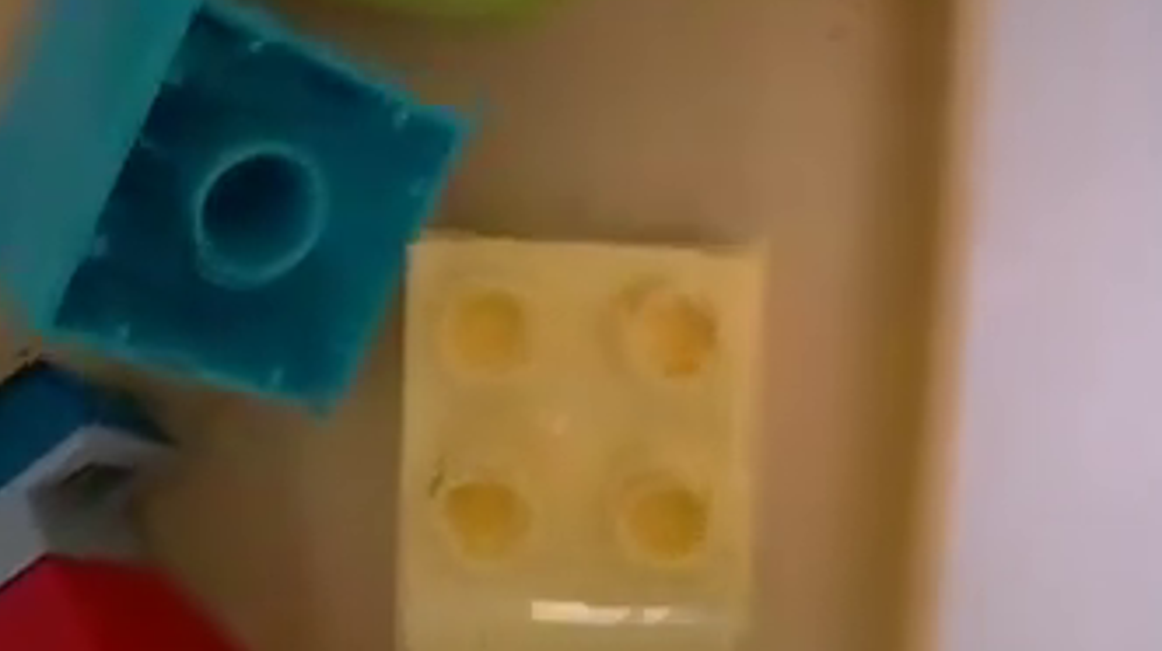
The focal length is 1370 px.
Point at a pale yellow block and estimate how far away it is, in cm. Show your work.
Pixel: (575, 372)
Endpoints: (404, 466), (750, 478)
Apparent size = √((750 − 404)² + (478 − 466)²) = 346 px
Physical size ≈ 3.2 cm
Depth = focal length × physical size ÷ apparent size = 1370 × 3.2 ÷ 346 = 12.7 cm
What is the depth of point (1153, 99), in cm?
14.3
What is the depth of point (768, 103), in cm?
13.9
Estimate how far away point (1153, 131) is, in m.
0.143
